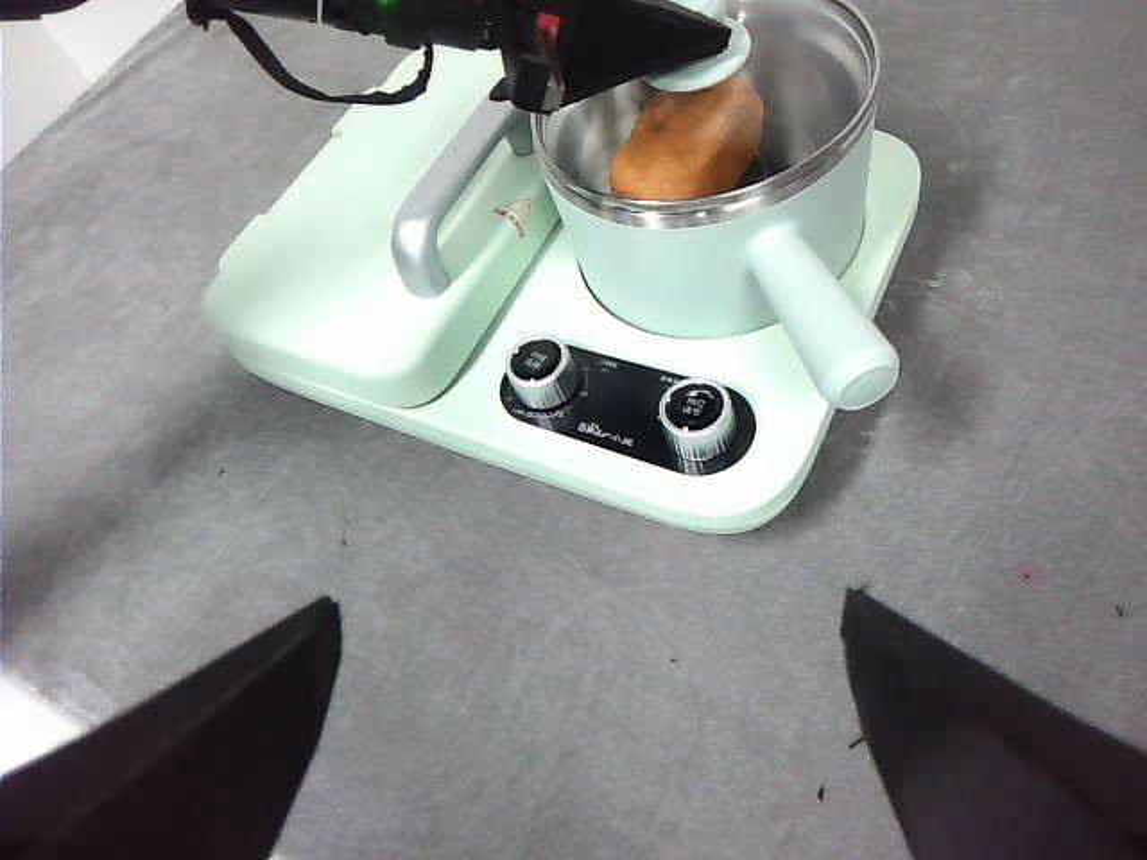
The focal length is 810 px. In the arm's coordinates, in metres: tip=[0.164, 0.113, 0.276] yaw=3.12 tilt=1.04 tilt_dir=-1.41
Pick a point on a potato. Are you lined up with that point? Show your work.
Potato: pixel (690, 142)
Where the gripper would land if lowered straight down: below the image
Offset right in the image: about 0.013 m
Offset up in the image: about 0.278 m
Image right, in the arm's axes = (cos(yaw), sin(yaw)) = (cos(3.12), sin(3.12)) = (-1.000, 0.022)
Image up, in the arm's axes = (-sin(yaw), cos(yaw)) = (-0.022, -1.000)
Move = offset right * image right + offset up * image up = 0.013 * (-1.000, 0.022) + 0.278 * (-0.022, -1.000) = (-0.019, -0.278) m
Target = tip + move = (0.164, 0.113) + (-0.019, -0.278) = (0.145, -0.165) m
Distance to move = sqrt((-0.019)^2 + (-0.278)^2) = 0.279 m
Lined up (within 0.02 m)? 0.279 >= 0.02, so no
